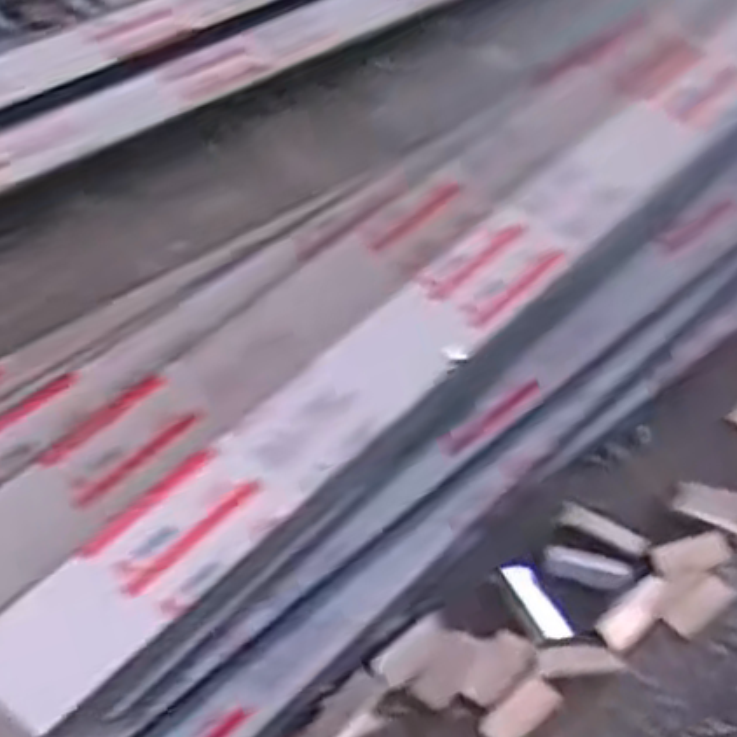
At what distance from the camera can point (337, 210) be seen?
1.011 m

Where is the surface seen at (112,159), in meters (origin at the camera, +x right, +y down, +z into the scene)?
(-0.260, -0.211, 1.289)

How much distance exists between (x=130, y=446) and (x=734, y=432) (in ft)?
1.969

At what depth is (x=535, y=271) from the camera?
90.2 cm

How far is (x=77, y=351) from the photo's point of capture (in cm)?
91.5

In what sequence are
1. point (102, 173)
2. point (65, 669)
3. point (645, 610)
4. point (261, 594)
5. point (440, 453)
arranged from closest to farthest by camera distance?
point (65, 669) < point (261, 594) < point (440, 453) < point (645, 610) < point (102, 173)

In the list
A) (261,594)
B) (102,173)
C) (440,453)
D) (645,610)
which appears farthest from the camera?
(102,173)

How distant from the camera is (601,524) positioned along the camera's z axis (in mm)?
1028

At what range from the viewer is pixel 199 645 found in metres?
0.766

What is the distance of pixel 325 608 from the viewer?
2.795 feet

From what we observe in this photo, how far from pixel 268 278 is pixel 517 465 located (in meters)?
0.240

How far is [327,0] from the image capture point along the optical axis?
144.0 cm

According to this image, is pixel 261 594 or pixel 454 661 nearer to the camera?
pixel 261 594

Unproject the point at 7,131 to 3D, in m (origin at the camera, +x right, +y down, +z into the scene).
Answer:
(-0.361, -0.236, 1.273)

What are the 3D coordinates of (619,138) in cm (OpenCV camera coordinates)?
(20.3, -18.5, 103.5)

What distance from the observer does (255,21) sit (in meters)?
1.407

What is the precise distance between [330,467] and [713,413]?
0.522 meters

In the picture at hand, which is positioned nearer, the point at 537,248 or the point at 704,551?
the point at 537,248

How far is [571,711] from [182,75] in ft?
2.594

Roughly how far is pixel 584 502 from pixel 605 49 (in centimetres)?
42.7

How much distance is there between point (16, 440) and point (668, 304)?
1.875 ft

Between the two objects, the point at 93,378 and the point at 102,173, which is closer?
the point at 93,378

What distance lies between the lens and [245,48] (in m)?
1.378
